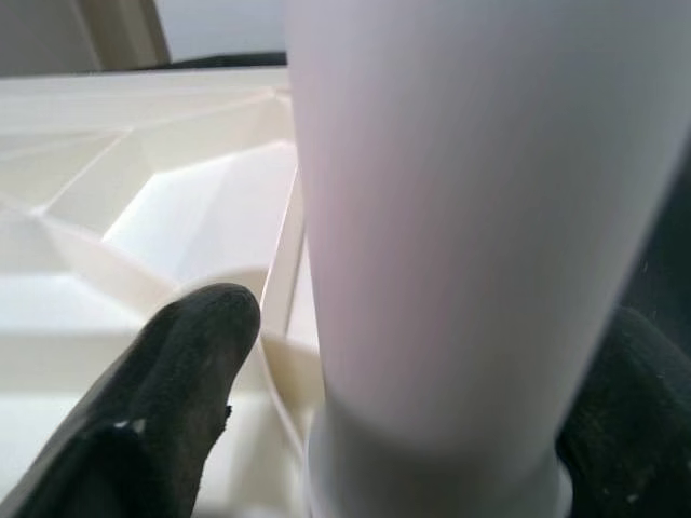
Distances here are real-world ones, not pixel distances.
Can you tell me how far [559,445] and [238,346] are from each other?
57mm

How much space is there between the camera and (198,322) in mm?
73

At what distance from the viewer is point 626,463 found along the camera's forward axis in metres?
0.062

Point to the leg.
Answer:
[452, 215]

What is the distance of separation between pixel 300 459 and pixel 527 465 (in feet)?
0.153

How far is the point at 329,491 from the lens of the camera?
74 mm

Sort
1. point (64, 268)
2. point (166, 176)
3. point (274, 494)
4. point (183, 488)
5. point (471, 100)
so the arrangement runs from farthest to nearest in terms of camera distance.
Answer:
point (166, 176) → point (64, 268) → point (274, 494) → point (183, 488) → point (471, 100)

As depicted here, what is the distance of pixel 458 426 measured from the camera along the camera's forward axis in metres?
0.057

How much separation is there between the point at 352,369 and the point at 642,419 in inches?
1.71

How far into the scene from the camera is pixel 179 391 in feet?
0.205

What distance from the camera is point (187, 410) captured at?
0.206 ft

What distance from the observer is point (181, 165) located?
25.2cm

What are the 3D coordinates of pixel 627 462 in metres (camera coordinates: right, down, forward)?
(0.041, 0.030, 0.062)

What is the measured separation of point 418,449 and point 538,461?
0.068 ft

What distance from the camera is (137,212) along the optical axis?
21.7 centimetres

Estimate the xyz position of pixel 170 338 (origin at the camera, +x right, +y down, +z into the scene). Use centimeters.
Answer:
(-2.7, 1.3, 6.8)

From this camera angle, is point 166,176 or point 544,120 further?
point 166,176

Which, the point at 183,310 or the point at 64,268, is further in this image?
the point at 64,268
